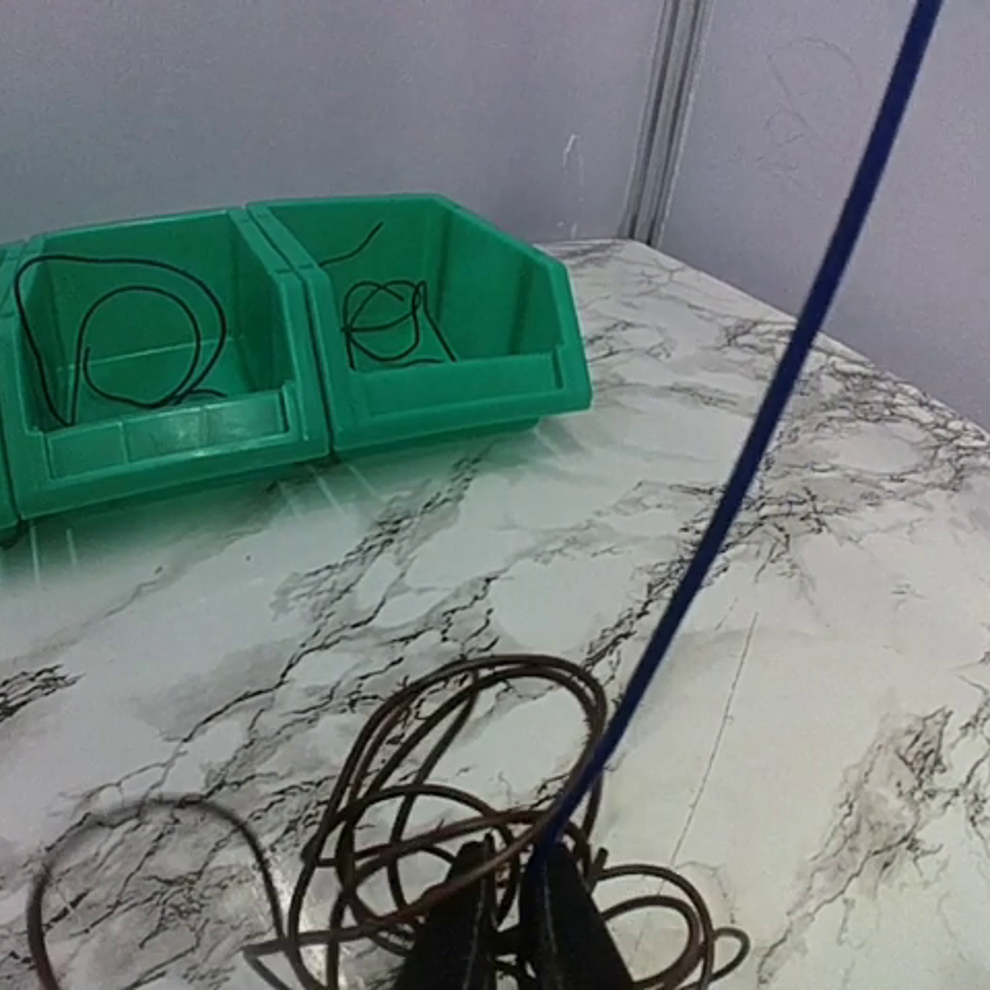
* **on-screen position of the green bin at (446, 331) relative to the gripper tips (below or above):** above
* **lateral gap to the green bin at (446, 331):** left 4 centimetres
